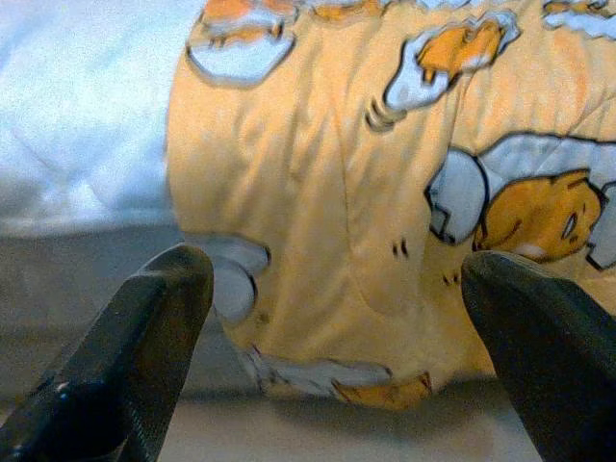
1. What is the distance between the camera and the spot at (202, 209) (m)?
0.418 m
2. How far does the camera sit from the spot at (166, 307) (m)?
0.071 m
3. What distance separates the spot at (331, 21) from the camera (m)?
0.498 m
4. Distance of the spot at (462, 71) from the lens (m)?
0.400 m
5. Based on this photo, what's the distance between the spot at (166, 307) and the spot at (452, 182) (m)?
0.384 m
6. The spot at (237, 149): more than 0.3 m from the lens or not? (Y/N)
Y
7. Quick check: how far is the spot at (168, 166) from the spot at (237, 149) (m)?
0.074 m
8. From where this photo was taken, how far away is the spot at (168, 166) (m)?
0.408 m
